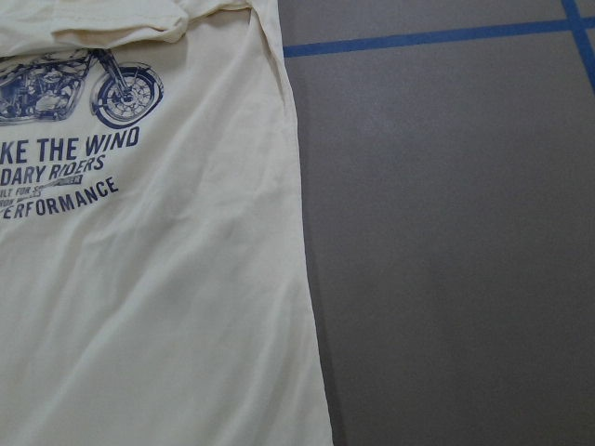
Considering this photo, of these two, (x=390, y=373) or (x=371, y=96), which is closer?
(x=390, y=373)

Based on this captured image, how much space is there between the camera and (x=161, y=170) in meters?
0.28

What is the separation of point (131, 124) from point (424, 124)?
7.81 inches

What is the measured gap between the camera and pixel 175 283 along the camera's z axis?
0.827 feet

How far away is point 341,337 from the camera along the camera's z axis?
24.4cm

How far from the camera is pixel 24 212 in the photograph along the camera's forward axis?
268 millimetres

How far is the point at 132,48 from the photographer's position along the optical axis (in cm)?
31.9

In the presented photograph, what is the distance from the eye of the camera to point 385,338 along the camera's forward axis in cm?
24.2

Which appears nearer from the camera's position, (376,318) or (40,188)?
(376,318)

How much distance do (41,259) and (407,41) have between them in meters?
0.28

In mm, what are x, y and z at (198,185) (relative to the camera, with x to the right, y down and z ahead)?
(-65, -24, 280)

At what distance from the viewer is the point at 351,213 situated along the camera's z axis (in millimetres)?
269

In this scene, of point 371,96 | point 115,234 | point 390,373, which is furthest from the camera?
point 371,96

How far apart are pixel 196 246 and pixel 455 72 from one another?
0.21 metres

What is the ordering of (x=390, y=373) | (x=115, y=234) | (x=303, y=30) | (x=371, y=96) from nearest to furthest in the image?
(x=390, y=373) < (x=115, y=234) < (x=371, y=96) < (x=303, y=30)

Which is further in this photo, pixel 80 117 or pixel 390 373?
pixel 80 117

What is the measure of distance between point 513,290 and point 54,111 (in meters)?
0.32

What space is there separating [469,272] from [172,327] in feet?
0.57

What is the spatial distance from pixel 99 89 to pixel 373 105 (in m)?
0.19

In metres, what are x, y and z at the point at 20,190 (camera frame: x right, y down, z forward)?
(-0.178, -0.020, 0.275)

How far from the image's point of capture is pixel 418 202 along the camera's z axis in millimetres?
269

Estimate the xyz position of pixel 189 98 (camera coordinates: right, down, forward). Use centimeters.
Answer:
(-7.7, -8.6, 30.2)

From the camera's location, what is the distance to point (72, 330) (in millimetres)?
243
